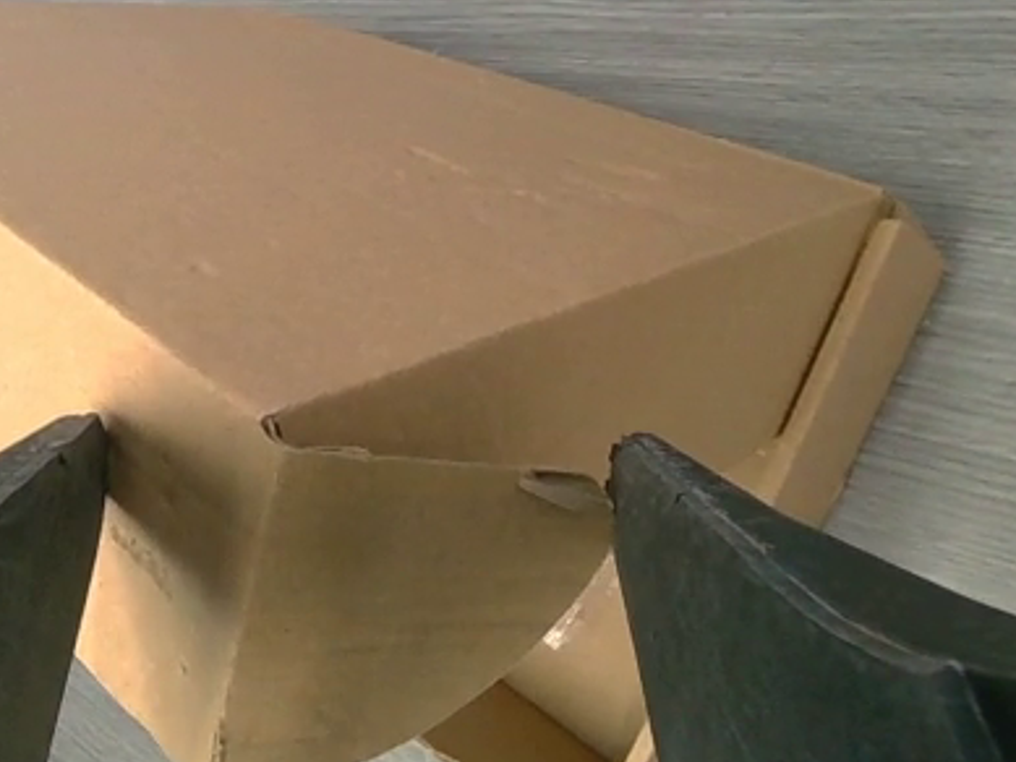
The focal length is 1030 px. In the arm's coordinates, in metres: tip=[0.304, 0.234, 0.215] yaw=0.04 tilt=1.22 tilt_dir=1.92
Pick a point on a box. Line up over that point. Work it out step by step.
Box: pixel (364, 288)
Spot straight below the gripper: (353, 448)
Gap right in the picture ≈ -0.002 m
Gap up in the picture ≈ 0.026 m
Picture right, in the arm's axes = (cos(yaw), sin(yaw)) = (cos(0.04), sin(0.04)) = (0.999, 0.040)
Picture up, in the arm's axes = (-sin(yaw), cos(yaw)) = (-0.040, 0.999)
Move = gap right × picture right + gap up × picture up = -0.002 × (0.999, 0.040) + 0.026 × (-0.040, 0.999) = (-0.003, 0.026) m
Target = tip + move = (0.304, 0.234) + (-0.003, 0.026) = (0.301, 0.260) m
Distance to move = √((-0.003)² + 0.026²) = 0.026 m
Already lined up (within 0.02 m)? 0.026 ≥ 0.02, so no
